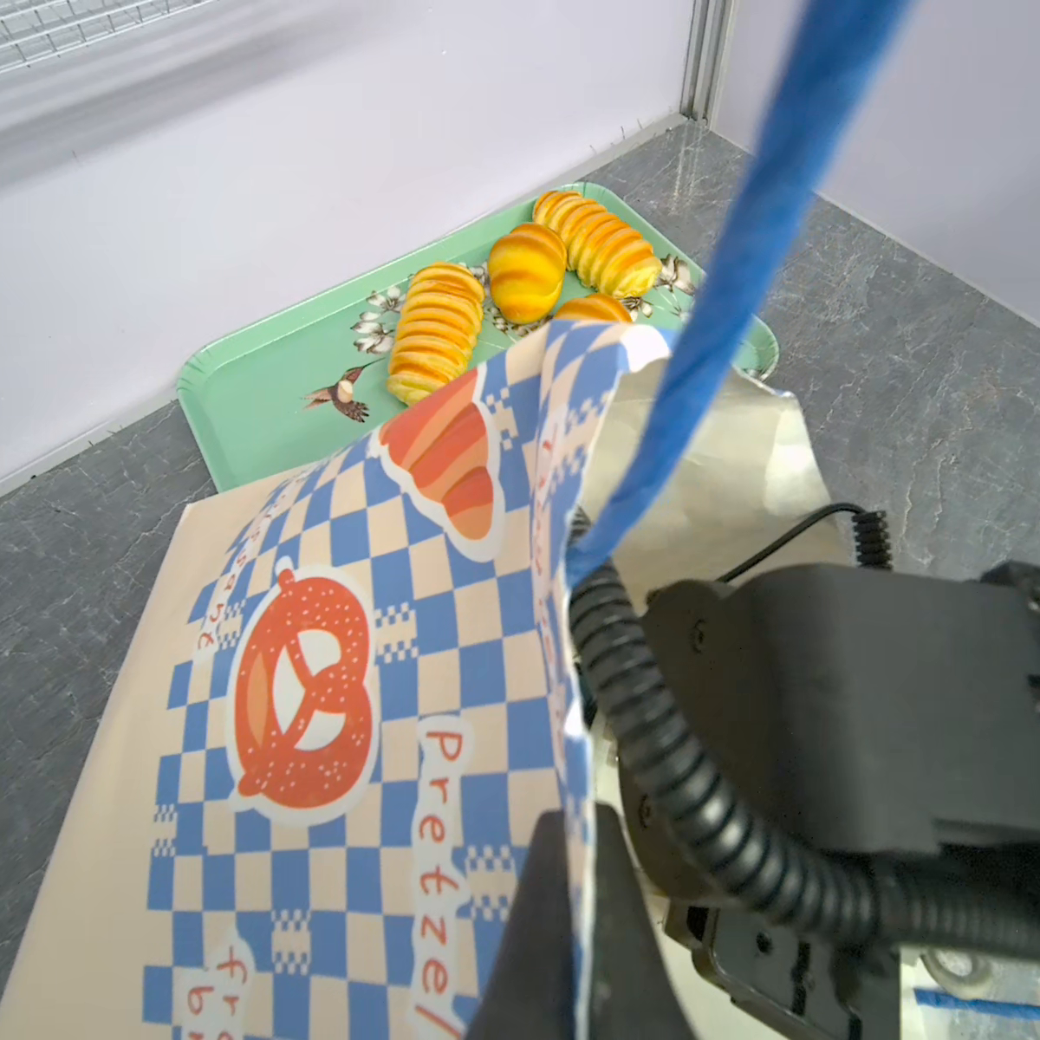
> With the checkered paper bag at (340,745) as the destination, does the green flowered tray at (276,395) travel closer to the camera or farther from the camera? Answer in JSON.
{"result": "closer"}
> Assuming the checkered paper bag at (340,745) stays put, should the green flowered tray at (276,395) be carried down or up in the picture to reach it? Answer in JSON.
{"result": "down"}
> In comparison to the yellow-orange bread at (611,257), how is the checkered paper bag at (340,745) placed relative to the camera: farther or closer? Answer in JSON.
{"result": "closer"}
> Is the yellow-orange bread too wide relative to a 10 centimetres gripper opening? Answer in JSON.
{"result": false}
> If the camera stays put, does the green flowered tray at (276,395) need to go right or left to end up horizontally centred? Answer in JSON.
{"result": "right"}
